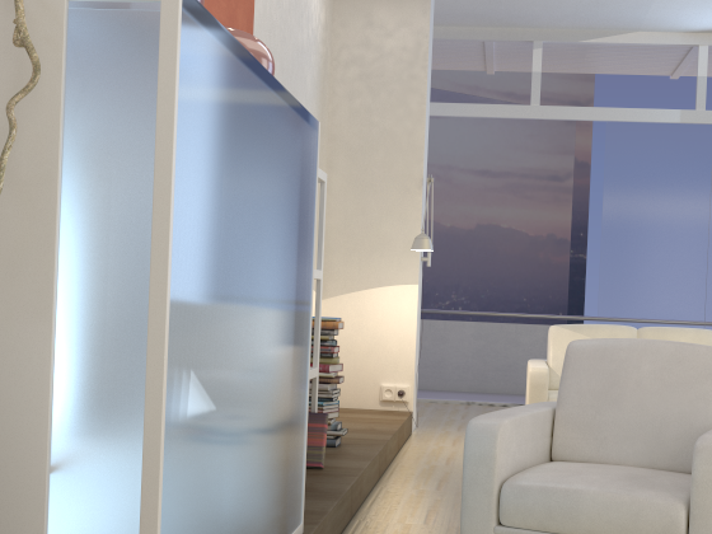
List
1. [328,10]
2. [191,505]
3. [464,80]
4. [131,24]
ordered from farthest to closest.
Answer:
[464,80]
[328,10]
[191,505]
[131,24]

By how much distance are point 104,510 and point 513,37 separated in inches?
360

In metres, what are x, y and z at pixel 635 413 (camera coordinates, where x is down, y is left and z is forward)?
(0.55, -1.05, 4.17)

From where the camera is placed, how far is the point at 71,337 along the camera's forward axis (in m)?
2.21

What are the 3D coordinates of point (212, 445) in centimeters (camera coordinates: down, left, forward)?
(41, 32, 256)

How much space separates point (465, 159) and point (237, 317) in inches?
549

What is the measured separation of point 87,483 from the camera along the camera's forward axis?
2.19 m

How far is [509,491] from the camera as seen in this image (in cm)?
379

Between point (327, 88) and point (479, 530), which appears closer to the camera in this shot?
point (479, 530)

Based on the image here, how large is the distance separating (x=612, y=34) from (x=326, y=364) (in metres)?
5.88

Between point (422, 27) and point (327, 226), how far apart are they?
1.60 meters

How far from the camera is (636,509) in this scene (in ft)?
11.8

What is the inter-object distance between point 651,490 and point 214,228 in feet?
6.22

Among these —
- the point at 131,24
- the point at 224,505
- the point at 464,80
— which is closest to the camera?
the point at 131,24

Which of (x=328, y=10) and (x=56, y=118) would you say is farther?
(x=328, y=10)

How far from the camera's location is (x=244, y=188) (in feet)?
9.14

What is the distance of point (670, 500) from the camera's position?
3.56 metres

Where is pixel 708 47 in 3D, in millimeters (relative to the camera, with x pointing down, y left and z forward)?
(-2085, -3357, 10683)

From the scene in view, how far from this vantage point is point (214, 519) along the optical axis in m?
2.60

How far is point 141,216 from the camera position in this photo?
2.19 metres

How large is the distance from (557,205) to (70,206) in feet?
51.5

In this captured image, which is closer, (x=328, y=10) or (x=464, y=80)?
(x=328, y=10)

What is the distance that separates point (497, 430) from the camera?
384 centimetres
